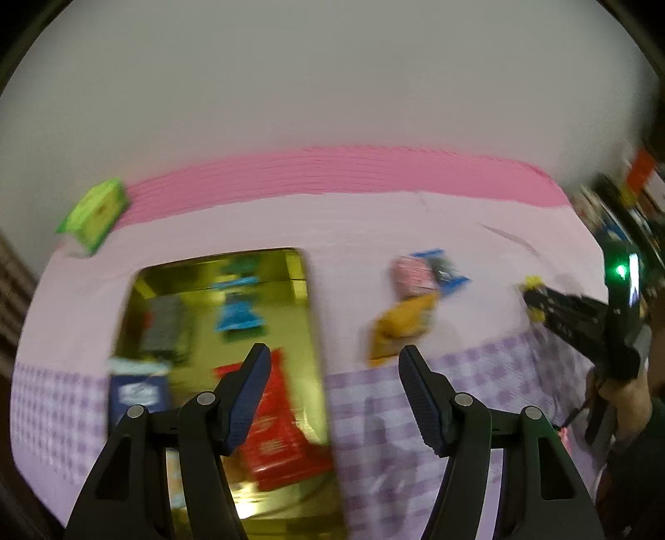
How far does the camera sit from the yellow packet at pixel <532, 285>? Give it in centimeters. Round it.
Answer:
about 24 cm
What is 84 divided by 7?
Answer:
12
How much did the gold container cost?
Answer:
Can't tell from the photo
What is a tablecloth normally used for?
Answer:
It is used to cover and protect or decorate a table.
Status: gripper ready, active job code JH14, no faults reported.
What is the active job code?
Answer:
The active job code is JH14.
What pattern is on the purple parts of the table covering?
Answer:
A checked gingham pattern
